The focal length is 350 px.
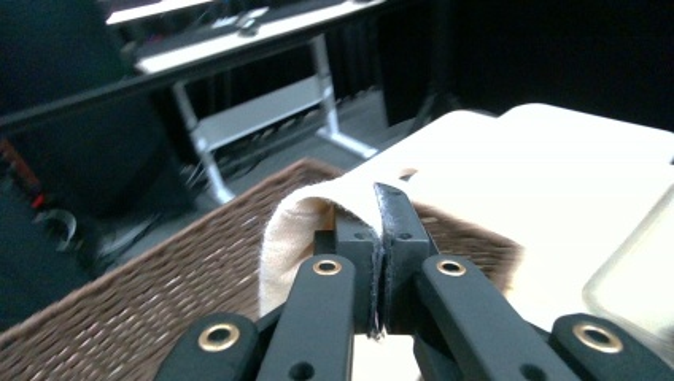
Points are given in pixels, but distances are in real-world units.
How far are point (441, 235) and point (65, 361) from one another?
357mm

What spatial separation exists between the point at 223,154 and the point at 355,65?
1066 millimetres

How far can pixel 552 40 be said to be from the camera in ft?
3.06

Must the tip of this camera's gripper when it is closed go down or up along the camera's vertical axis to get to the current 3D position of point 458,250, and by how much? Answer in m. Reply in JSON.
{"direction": "down", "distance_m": 0.045}

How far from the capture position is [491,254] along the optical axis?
28.3cm

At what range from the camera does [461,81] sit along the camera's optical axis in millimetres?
1221

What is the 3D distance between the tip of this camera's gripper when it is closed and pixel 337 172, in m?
0.29

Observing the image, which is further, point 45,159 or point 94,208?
point 94,208

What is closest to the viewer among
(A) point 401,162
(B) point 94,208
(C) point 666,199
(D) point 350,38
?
(C) point 666,199

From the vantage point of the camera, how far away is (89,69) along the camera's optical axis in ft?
4.07

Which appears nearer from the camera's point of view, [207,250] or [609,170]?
[207,250]

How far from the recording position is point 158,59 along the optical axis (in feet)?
4.06

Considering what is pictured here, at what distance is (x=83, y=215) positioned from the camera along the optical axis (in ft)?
4.62

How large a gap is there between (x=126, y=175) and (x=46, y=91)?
38.1cm

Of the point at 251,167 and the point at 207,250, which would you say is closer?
the point at 207,250

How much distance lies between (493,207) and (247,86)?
1670 mm

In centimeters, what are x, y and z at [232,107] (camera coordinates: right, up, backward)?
(-54.6, 43.8, -180.2)

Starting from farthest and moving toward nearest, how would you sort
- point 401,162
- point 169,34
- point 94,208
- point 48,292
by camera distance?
point 169,34, point 94,208, point 48,292, point 401,162

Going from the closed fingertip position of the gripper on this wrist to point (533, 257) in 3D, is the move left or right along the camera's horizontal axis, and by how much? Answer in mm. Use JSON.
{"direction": "right", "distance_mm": 217}

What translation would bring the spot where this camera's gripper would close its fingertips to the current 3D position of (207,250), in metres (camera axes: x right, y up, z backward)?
(-0.149, -0.056, -0.256)

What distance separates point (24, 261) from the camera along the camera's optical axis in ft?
3.19

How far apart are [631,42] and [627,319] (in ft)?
2.56

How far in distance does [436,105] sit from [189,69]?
806 millimetres

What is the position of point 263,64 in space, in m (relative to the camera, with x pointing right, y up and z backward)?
(-0.403, 0.689, -1.873)

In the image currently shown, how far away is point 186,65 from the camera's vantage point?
41.71 inches

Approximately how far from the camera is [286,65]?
1.96m

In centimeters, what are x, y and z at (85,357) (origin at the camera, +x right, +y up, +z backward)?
(-23.5, -15.6, -31.9)
